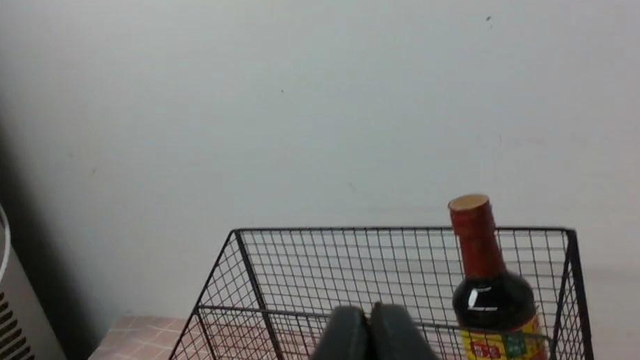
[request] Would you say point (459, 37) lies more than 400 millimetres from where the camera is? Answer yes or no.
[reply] Yes
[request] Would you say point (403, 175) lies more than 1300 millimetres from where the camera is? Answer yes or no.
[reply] No
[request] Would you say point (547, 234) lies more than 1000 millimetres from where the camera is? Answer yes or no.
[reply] No
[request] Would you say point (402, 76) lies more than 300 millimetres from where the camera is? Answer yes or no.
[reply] Yes
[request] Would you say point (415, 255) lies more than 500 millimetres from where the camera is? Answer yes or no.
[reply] Yes
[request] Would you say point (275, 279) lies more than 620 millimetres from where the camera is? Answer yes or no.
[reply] Yes
